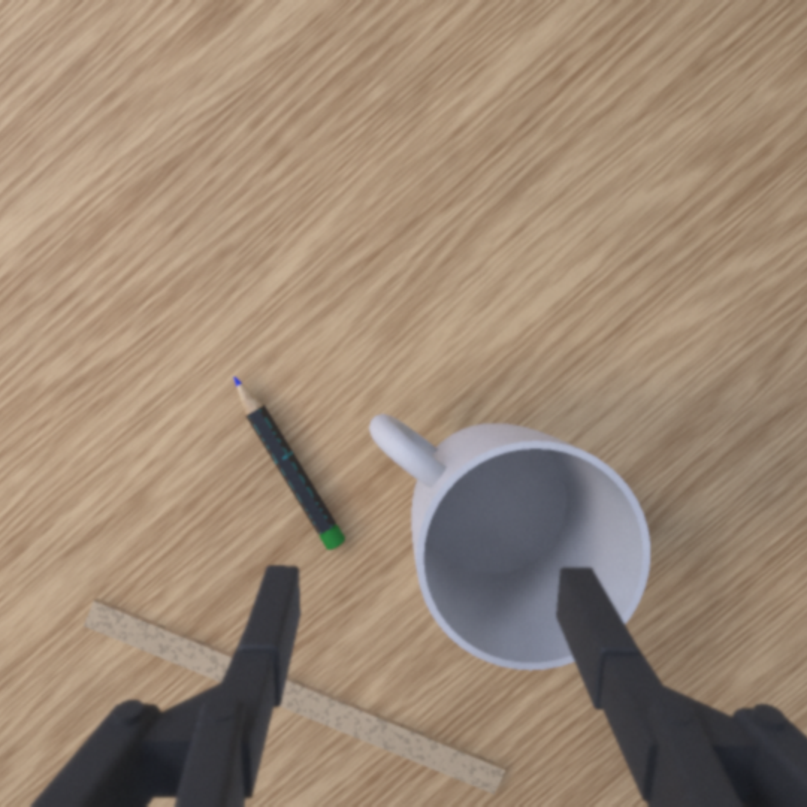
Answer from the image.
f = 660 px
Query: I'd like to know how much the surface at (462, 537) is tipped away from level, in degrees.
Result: 0 deg
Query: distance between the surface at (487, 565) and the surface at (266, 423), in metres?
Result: 0.121 meters
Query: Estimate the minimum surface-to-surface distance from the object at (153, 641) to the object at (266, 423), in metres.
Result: 0.066 meters
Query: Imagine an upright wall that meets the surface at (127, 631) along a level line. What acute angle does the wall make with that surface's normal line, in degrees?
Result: 0 deg
